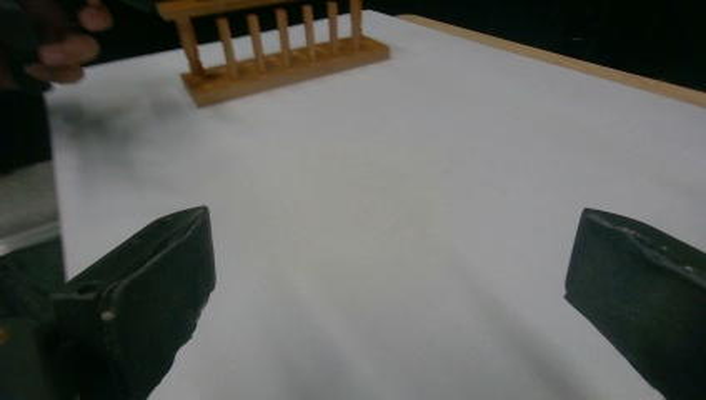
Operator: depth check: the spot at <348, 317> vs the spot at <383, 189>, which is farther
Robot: spot at <383, 189>
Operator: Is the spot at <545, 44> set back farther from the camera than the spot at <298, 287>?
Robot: Yep
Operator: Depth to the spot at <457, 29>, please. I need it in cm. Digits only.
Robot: 61.6
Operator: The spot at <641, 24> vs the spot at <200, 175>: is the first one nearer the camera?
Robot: Nope
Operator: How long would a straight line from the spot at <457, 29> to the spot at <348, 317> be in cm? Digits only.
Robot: 58.9
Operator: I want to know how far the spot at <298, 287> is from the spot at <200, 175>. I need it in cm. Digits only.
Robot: 13.4
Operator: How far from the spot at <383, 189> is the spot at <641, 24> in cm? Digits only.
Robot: 217.3
